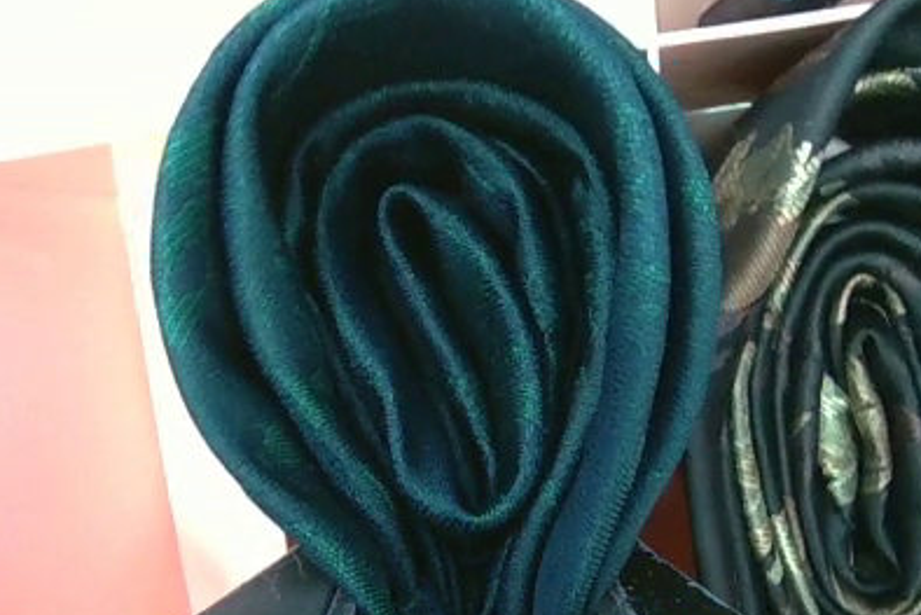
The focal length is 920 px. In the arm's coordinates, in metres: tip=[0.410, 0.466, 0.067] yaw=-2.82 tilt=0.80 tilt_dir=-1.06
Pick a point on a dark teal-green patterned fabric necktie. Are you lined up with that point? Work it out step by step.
Dark teal-green patterned fabric necktie: pixel (438, 293)
Spot straight below the gripper: (477, 489)
Error right in the image ≈ 0.004 m
Error up in the image ≈ 0.031 m
Image right, in the arm's axes = (cos(yaw), sin(yaw)) = (cos(-2.82), sin(-2.82)) = (-0.949, -0.316)
Image up, in the arm's axes = (-sin(yaw), cos(yaw)) = (0.316, -0.949)
Move = error right × image right + error up × image up = 0.004 × (-0.949, -0.316) + 0.031 × (0.316, -0.949) = (0.006, -0.031) m
Goal = tip + move = (0.410, 0.466) + (0.006, -0.031) = (0.416, 0.435) m
Distance to move = √(0.006² + (-0.031)²) = 0.032 m
Lined up (within 0.02 m)? 0.032 ≥ 0.02, so no
